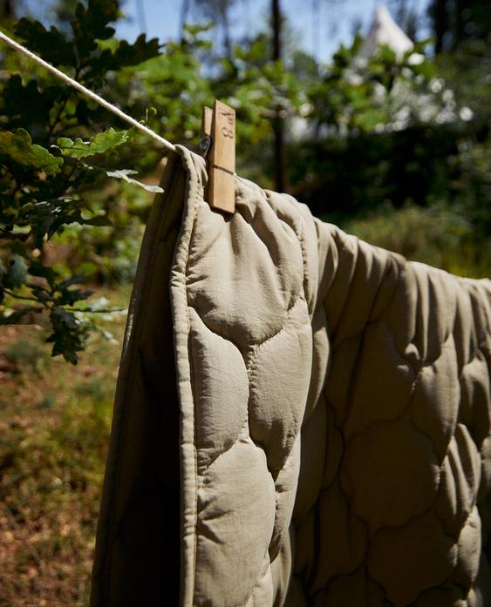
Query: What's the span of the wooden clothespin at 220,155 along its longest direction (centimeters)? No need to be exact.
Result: 8 centimeters
